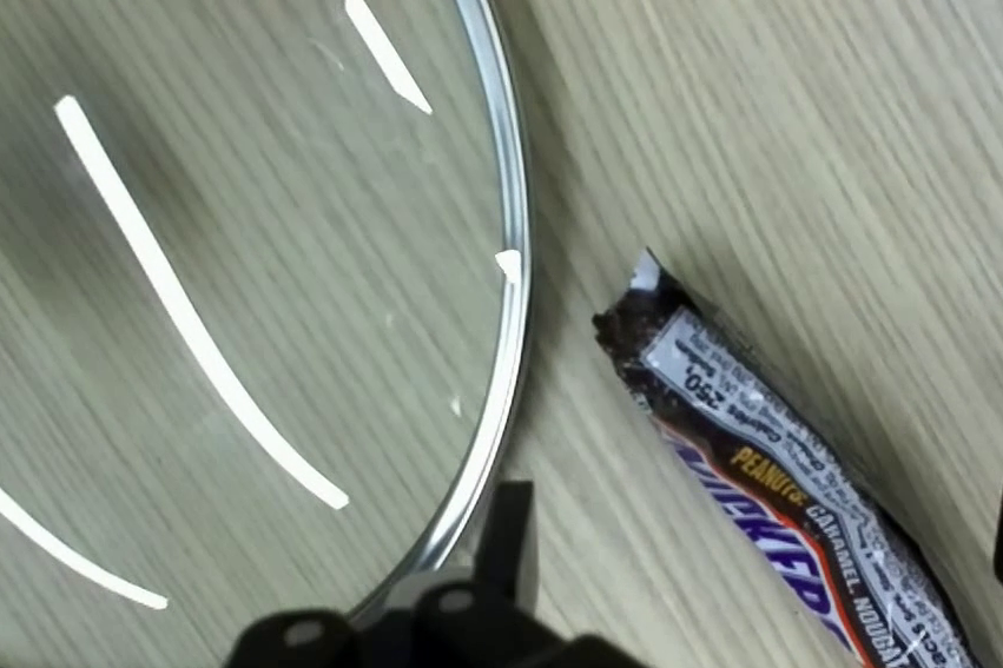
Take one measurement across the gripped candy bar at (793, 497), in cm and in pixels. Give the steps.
Physical span ≈ 2.4 cm
Opposite edges: (749, 537), (837, 459)
Span in the image = sqrt((837 - 749)^2 + (537 - 459)^2) = 118 px
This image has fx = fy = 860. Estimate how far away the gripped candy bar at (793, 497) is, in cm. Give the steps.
Distance from the camera = focal length * physical span / span in the image = 860 * 2.4 / 118 = 17.5 cm
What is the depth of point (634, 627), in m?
0.216
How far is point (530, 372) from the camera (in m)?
0.207
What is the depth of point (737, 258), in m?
0.194
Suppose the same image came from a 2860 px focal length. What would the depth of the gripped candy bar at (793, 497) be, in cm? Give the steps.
Distance from the camera = focal length * physical span / span in the image = 2860 * 2.4 / 118 = 58.2 cm
